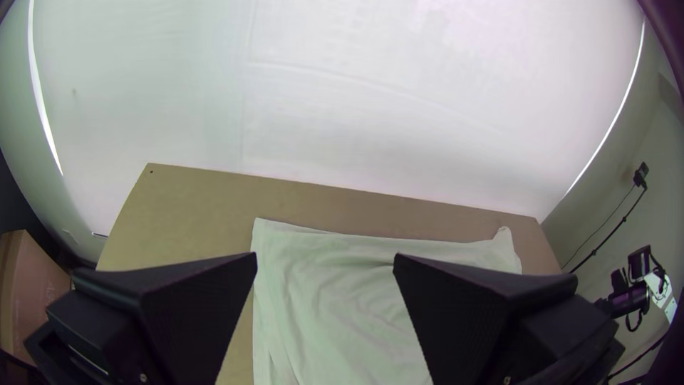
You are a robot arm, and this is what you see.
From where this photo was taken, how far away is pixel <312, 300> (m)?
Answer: The depth is 0.336 m.
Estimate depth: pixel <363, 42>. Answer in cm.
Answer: It's about 33.0 cm away.
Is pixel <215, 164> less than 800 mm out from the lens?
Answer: Yes.
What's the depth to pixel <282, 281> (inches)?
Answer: Close to 13.6 in.
